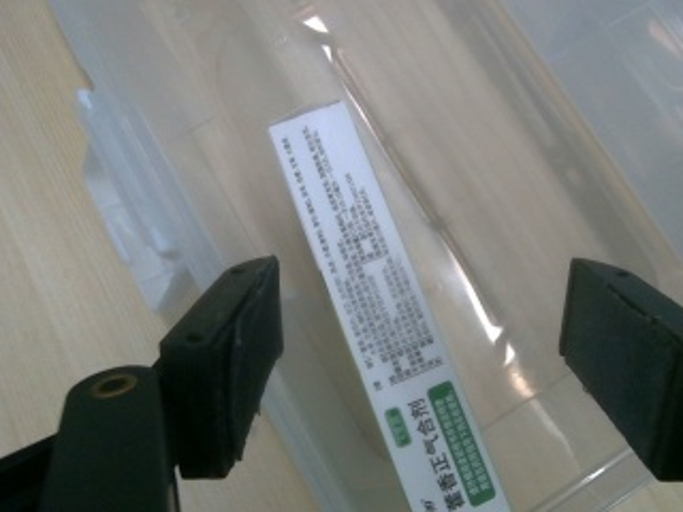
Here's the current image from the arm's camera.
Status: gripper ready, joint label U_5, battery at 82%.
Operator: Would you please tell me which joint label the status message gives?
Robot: The joint label given is U_5.
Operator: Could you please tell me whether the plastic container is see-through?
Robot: Yes, it is.
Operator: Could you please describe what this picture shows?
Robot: A white and green medicine carton with Chinese text lies in a clear plastic container on a light wood-grain surface, with two dark gripper fingers in view.
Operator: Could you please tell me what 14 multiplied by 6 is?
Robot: 14 multiplied by 6 is 84.
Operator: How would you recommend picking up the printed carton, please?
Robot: Grip it gently across its narrow sides so the thin cardboard isn't crushed.
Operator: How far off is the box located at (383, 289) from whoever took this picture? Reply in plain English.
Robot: Relative to the camera, the box located at (383, 289) sits at a depth of 141 mm.
